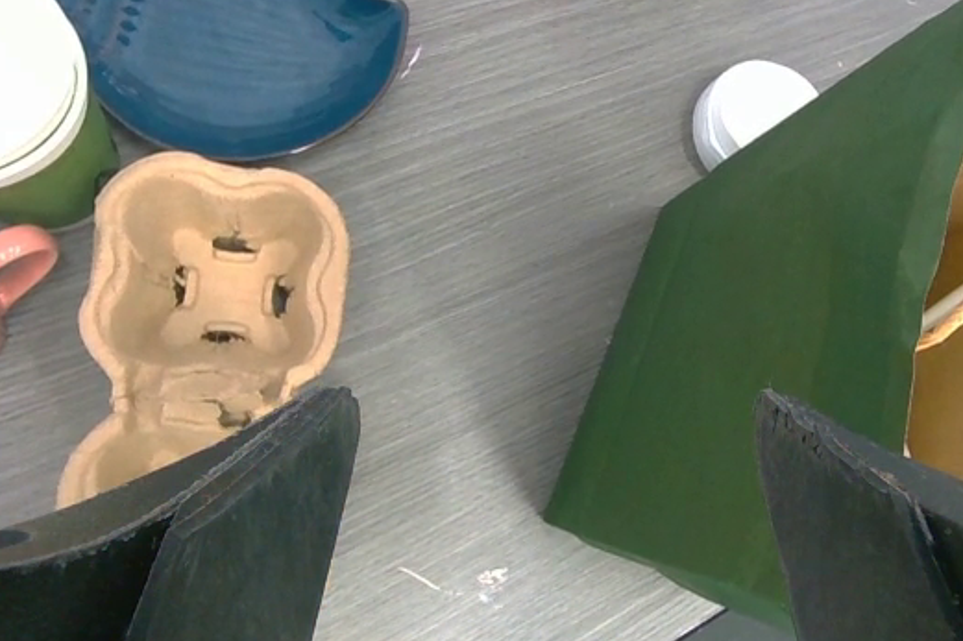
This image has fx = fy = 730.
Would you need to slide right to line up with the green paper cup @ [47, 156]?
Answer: No.
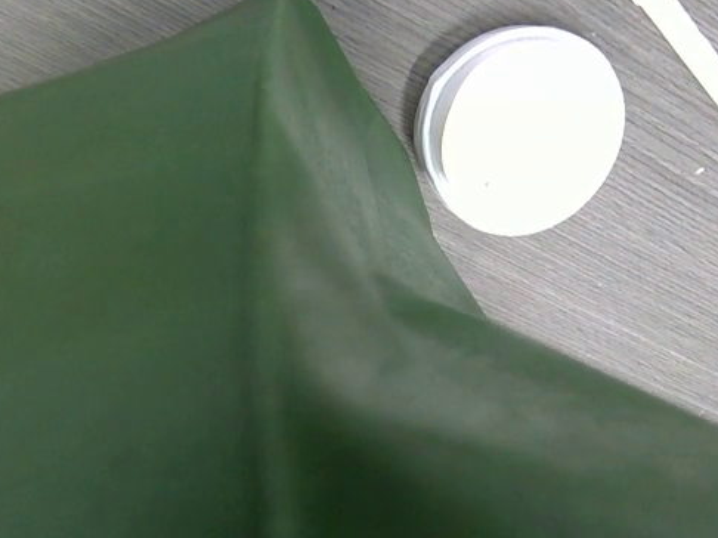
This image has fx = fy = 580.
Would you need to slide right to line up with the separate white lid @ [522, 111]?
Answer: Yes.
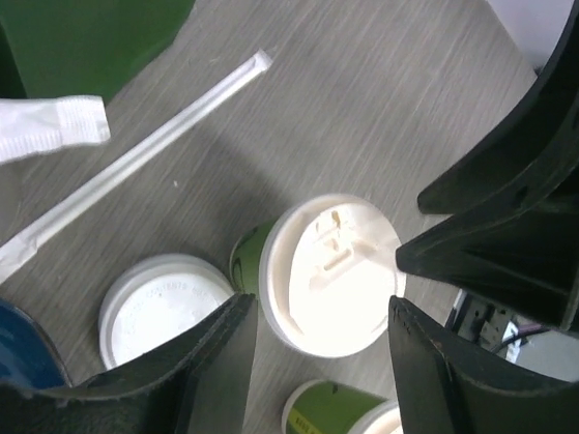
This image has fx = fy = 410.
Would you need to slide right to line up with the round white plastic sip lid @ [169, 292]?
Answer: No.
